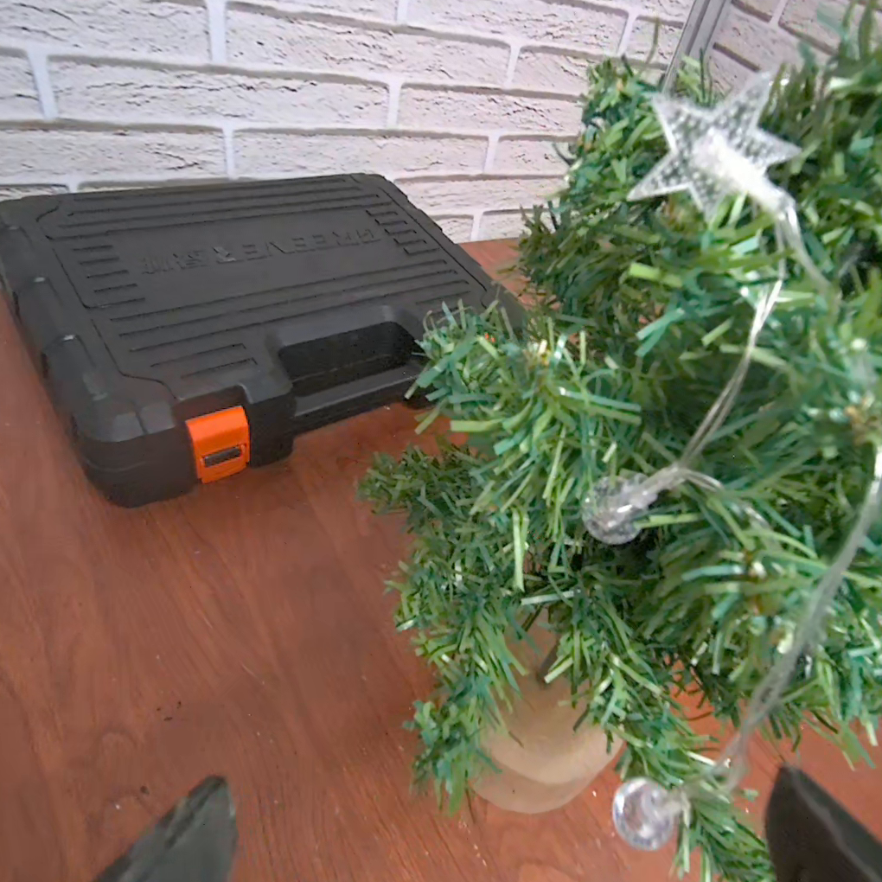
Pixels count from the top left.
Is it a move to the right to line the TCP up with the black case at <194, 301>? no
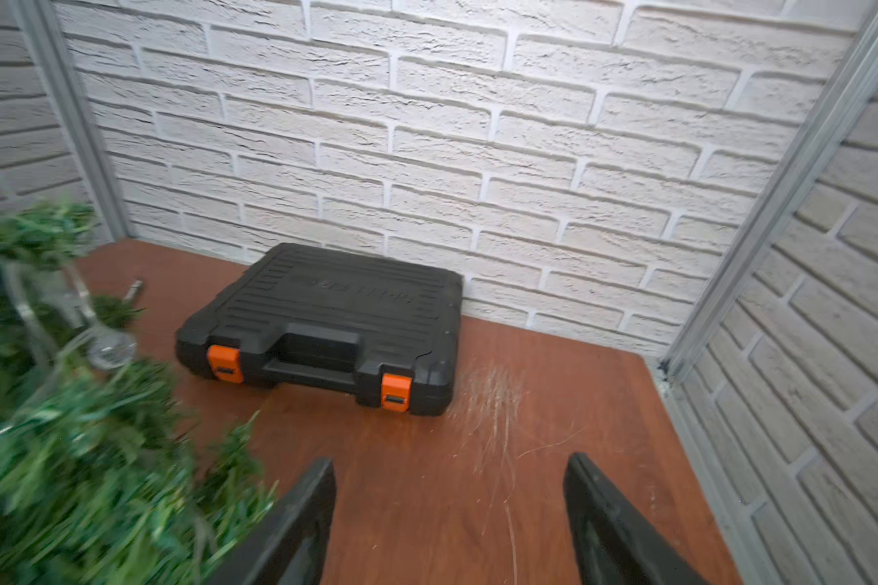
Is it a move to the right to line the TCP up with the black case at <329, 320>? no
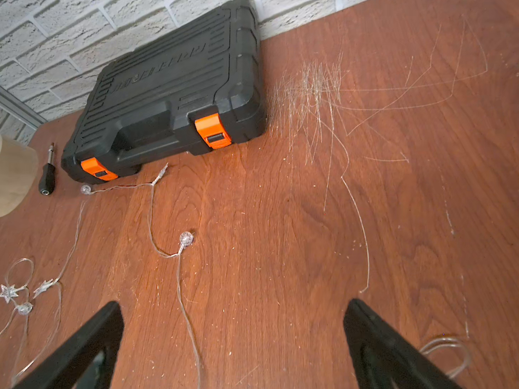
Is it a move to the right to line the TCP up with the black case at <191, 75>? no
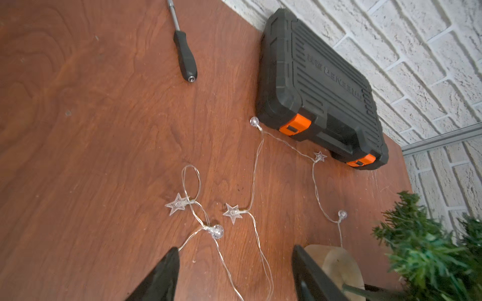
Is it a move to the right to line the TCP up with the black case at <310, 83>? yes
